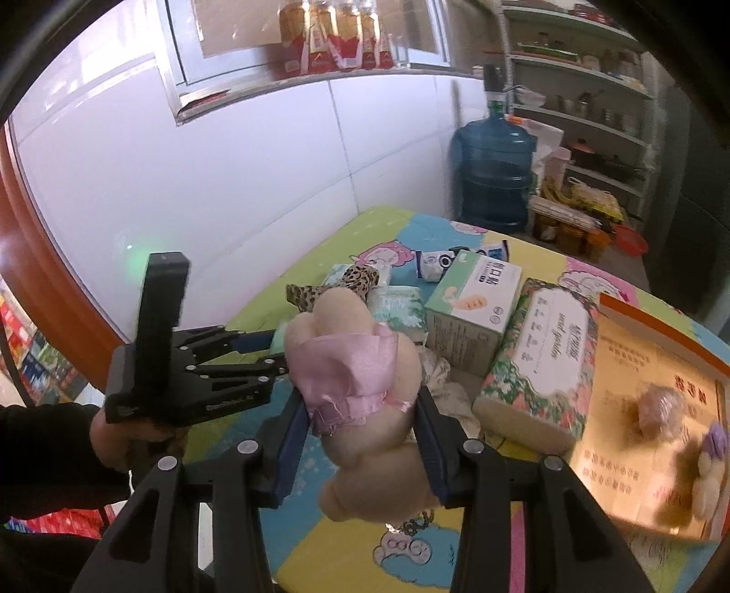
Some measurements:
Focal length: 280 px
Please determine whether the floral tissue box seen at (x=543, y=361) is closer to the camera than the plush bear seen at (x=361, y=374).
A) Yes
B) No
B
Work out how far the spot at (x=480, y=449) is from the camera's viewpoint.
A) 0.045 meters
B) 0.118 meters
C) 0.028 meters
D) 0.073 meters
D
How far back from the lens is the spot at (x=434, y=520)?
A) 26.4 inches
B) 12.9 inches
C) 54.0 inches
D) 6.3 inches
D
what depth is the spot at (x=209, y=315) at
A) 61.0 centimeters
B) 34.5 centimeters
B
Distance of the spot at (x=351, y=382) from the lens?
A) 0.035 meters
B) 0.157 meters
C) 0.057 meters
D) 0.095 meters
D
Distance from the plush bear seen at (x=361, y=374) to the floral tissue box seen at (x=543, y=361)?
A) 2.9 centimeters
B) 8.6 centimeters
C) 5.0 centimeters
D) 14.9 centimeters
D
